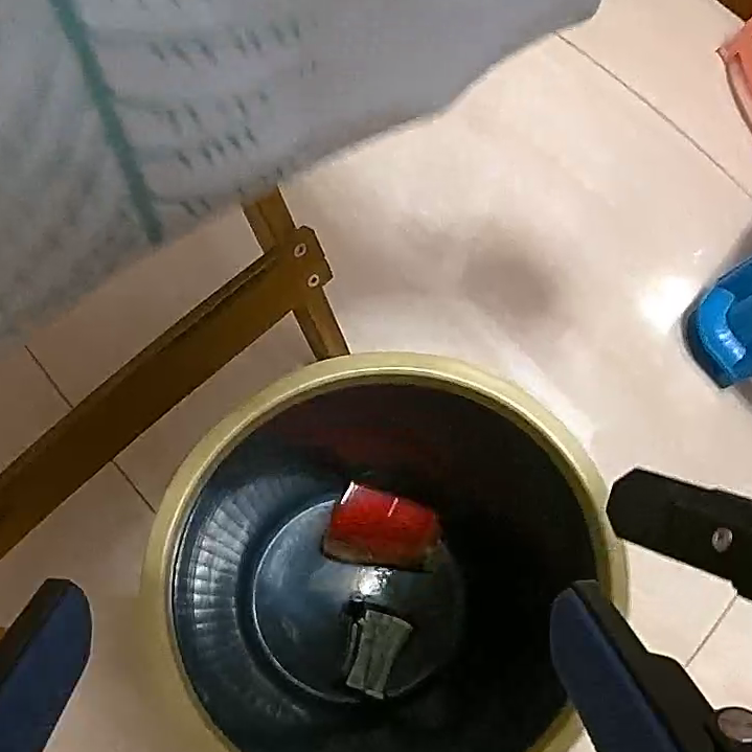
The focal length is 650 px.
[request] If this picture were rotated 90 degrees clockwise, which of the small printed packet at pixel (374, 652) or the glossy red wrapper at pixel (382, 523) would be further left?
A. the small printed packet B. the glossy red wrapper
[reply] A. the small printed packet
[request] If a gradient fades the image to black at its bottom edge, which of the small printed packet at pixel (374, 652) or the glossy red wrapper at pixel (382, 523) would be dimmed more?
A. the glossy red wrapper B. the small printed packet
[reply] B. the small printed packet
